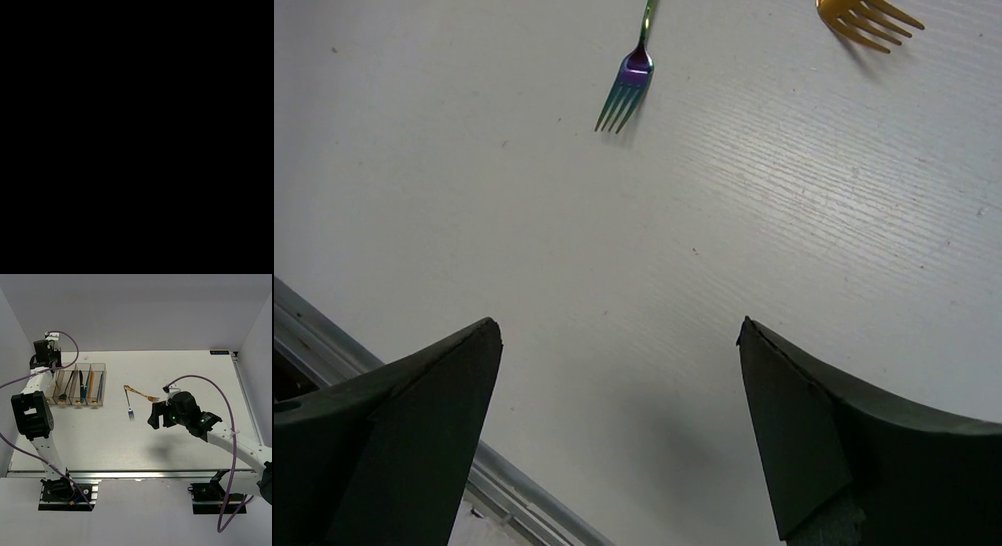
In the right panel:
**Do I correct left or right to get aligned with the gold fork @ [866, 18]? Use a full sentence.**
The lateral correction needed for the gold fork @ [866, 18] is to the right.

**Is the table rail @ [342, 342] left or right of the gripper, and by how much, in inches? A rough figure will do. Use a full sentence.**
Measured sideways from the fingers, the position of the table rail @ [342, 342] is 10 inches to the left.

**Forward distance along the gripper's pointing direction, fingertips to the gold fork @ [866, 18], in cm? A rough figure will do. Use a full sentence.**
Along where the gripper points, the separation between its tips and the gold fork @ [866, 18] is 19 centimetres.

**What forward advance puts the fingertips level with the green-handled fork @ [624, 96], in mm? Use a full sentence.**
The remaining forward travel before the fingers are even with the green-handled fork @ [624, 96] is 196 millimetres.

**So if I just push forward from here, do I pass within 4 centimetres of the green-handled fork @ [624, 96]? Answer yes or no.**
Yes.

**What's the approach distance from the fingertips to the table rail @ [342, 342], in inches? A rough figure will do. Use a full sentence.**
The table rail @ [342, 342] lies ahead of the gripper tips, along the gripper axis, by 5 inches.

